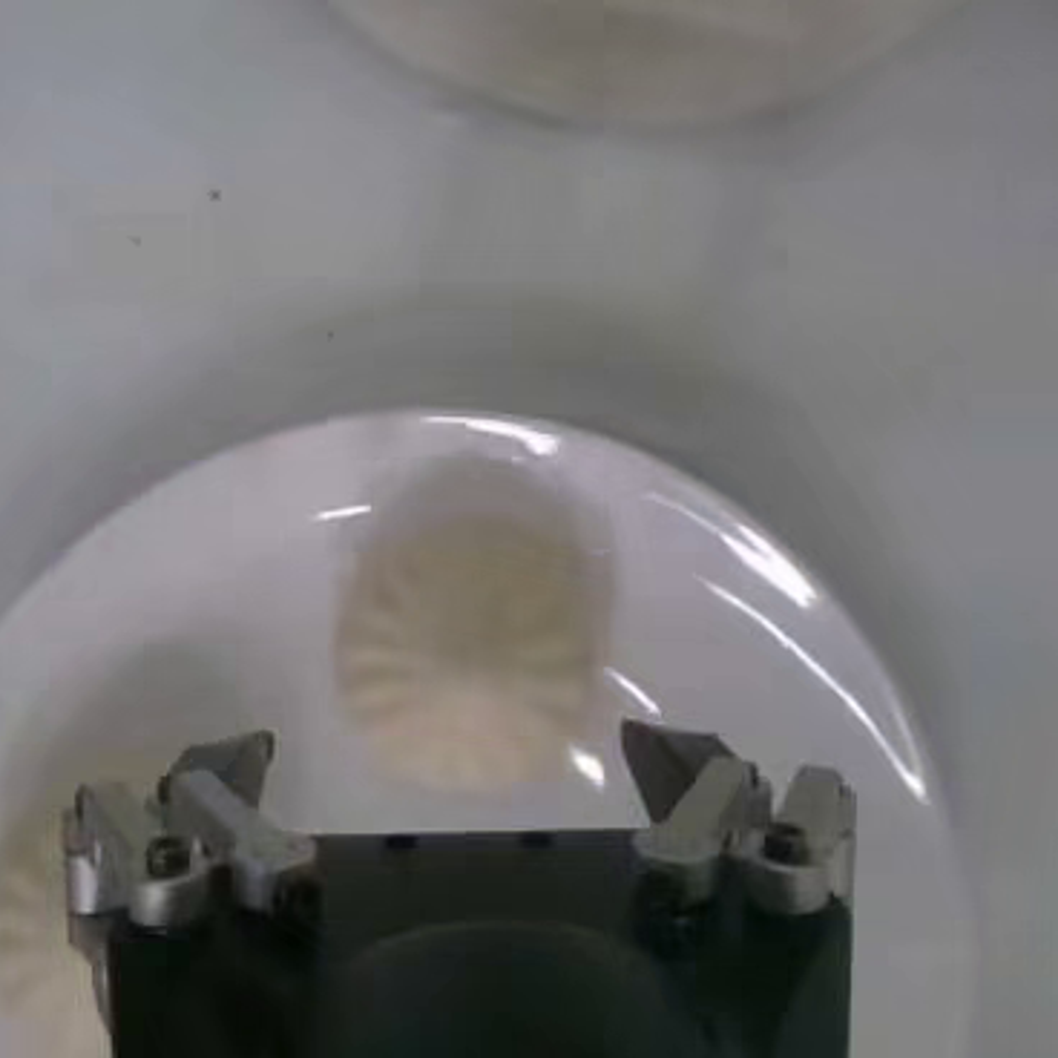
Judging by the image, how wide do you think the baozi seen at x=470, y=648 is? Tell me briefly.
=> Approximately 83 millimetres.
